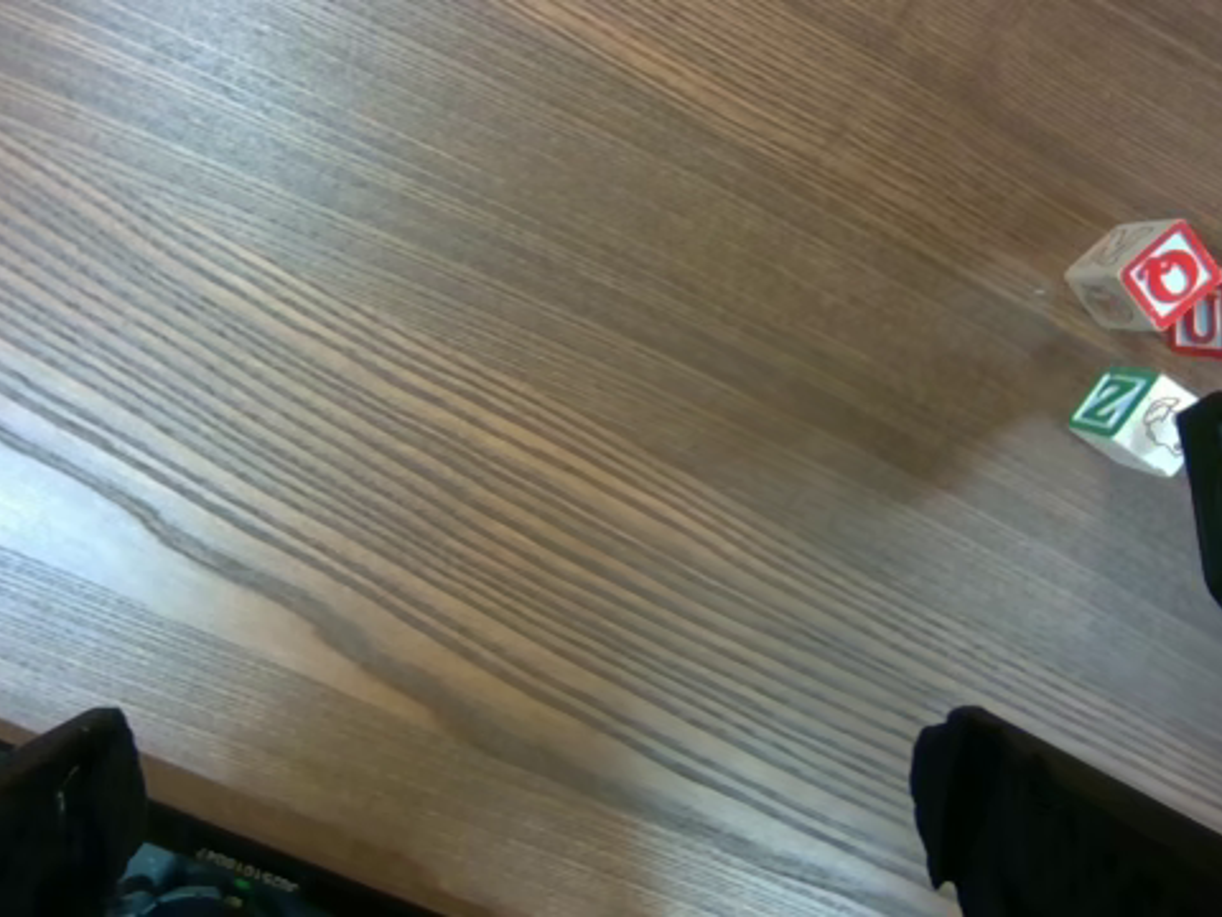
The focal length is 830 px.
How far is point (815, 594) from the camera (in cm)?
34.9
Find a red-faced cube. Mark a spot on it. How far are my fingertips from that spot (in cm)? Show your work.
Where the fingertips would meet: pixel (533, 753), depth ≈ 9.5 cm
Red-faced cube: pixel (1141, 278), depth ≈ 29.7 cm
Ahead = object depth - fingertip depth = 29.7 - 9.5 = 20.2 cm
Right of the fingertips ≈ 21.9 cm
Down from the fingertips ≈ -10.0 cm
Straight-line distance = √(ahead² + right² + down²) = √(20.2² + 21.9² + (-10.0)²) = 31.4 cm
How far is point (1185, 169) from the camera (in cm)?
31.7
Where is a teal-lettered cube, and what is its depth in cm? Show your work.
Position in the image: (1136, 398)
Opposite edges: (1119, 463), (1150, 371)
Size in the image = √((1150 - 1119)² + (463 - 371)²) = 97 px
Real size ≈ 3.6 cm
Distance from the camera = focal length · real size / size in the image = 830 · 3.6 / 97 = 30.8 cm
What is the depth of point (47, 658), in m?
0.343
